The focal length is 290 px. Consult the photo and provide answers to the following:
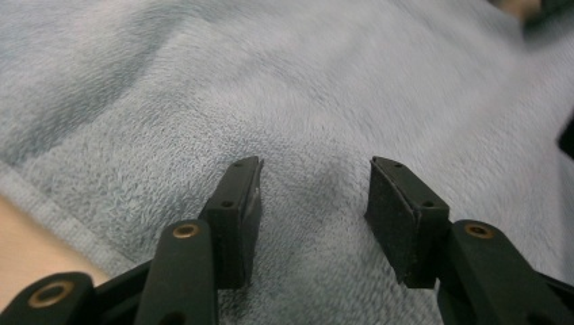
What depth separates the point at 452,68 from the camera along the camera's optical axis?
0.201 metres

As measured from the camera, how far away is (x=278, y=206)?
115mm

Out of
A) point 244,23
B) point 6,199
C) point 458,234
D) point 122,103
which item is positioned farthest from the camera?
point 244,23

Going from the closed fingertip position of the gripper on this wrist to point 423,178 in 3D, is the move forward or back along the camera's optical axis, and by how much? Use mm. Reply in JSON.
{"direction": "forward", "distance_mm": 33}

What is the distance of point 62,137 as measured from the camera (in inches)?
4.23

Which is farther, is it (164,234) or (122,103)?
(122,103)

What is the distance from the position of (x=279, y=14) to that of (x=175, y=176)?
13.6 centimetres

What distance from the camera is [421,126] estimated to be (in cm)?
16.9

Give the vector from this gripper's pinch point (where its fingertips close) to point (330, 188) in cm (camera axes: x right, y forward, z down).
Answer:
(0.9, 1.2, 0.4)

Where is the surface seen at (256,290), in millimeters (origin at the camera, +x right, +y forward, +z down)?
(-10, 94, 41)

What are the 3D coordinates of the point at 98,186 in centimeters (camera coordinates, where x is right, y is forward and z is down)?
(-6.3, 9.8, 0.8)

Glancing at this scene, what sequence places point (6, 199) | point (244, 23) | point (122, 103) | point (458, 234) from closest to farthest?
1. point (458, 234)
2. point (6, 199)
3. point (122, 103)
4. point (244, 23)

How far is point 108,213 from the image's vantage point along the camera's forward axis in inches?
3.75

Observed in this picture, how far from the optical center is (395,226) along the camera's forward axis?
0.271 ft

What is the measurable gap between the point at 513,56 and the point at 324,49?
15.0cm

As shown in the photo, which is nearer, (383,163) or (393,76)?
(383,163)

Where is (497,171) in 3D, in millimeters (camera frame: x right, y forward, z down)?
(115, 160, 5)

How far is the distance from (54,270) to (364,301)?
0.094m

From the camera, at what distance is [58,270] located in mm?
84

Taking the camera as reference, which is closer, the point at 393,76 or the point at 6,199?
the point at 6,199

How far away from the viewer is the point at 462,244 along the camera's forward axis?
64 mm

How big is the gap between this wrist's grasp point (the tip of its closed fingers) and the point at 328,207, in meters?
0.015

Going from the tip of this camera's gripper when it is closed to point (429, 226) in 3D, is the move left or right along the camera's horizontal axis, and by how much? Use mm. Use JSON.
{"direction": "right", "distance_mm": 25}

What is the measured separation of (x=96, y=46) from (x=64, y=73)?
2.5 cm

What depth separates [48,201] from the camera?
94 mm

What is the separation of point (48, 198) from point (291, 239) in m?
0.082

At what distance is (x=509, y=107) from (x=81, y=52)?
244mm
